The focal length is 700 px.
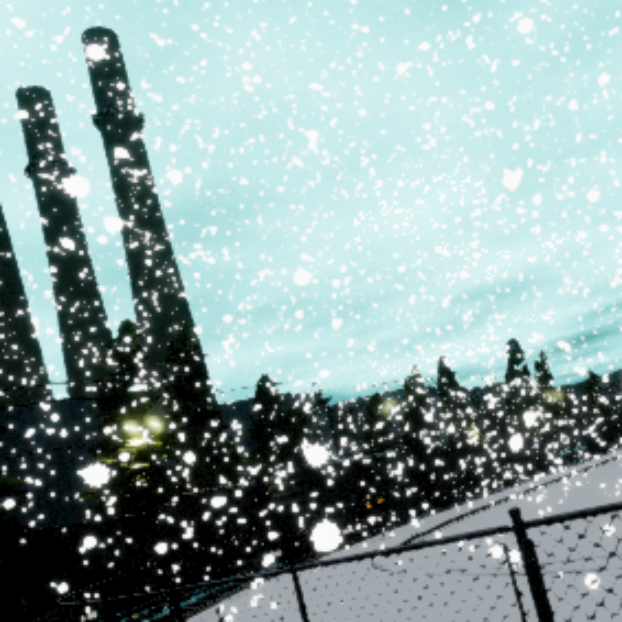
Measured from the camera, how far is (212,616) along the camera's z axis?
26348 millimetres

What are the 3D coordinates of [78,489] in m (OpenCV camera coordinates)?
(-14.04, 11.59, 46.63)

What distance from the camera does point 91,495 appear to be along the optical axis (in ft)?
146

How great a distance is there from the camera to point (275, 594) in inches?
907

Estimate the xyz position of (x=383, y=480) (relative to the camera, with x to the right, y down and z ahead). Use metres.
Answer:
(4.81, 11.27, 44.78)

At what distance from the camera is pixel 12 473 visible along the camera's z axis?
45792 millimetres

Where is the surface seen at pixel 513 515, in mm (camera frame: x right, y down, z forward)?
(1005, 1033, 3284)

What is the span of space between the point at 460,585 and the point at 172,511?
27.0 m

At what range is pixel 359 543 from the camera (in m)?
37.4

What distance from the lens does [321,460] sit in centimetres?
511

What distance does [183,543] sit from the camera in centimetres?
3768

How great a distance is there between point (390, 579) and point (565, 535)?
5.37 meters

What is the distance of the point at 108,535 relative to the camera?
3155 centimetres

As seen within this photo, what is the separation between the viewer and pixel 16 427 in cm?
4675

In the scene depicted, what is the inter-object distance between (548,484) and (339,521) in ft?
57.2
